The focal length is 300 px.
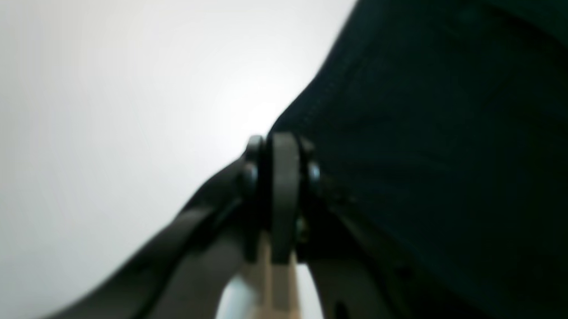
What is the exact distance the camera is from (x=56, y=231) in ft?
0.328

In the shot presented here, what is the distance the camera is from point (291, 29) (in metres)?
0.141

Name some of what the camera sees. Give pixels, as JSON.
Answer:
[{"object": "T-shirt", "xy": [468, 137]}]

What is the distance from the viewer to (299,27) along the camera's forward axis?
0.143 m

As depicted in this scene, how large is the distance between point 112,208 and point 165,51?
67 mm

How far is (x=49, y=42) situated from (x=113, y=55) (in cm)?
2.5

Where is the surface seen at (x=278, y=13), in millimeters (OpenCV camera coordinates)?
(-3, -67, 142)

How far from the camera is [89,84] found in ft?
0.380

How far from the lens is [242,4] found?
14.0 centimetres

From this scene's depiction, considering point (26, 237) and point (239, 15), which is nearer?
point (26, 237)

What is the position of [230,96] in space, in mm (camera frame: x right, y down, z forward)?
(-22, -26, 127)

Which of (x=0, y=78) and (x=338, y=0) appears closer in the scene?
(x=0, y=78)

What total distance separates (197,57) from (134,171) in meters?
0.054

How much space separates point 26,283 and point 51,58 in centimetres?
8.3

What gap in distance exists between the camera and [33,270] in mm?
95

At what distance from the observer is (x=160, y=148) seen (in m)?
0.115

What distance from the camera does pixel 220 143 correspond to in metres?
0.120
